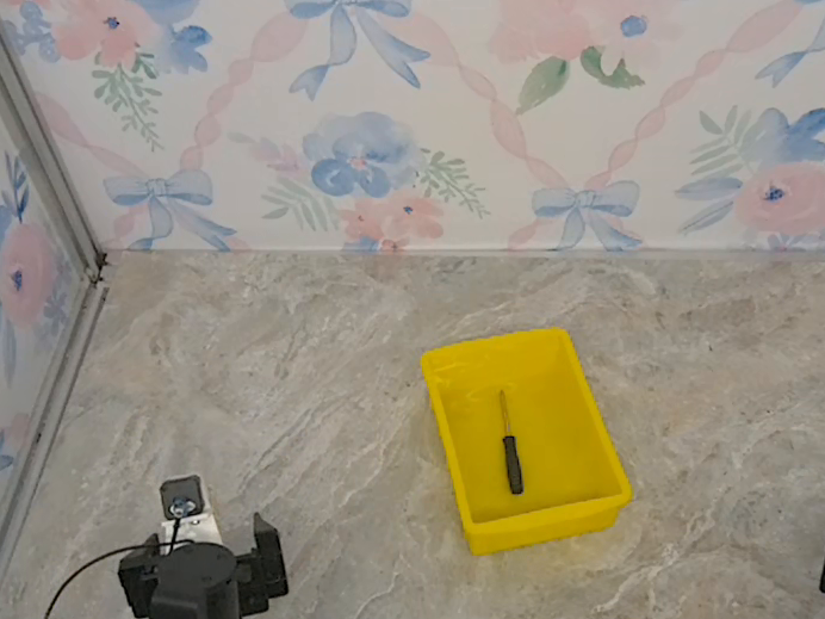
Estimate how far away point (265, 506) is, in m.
0.99
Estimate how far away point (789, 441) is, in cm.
104.3
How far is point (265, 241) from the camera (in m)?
1.24
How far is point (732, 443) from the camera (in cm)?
104.1
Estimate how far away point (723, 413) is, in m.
1.07
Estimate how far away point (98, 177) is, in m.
1.17
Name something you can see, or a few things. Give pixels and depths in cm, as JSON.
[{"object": "black screwdriver", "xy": [510, 440], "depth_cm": 102.9}, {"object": "yellow plastic bin", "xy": [576, 480], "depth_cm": 98.8}]
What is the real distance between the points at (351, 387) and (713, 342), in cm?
46.1
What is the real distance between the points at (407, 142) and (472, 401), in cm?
33.7
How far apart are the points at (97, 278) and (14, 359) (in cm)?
19.0
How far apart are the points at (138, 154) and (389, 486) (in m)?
0.54
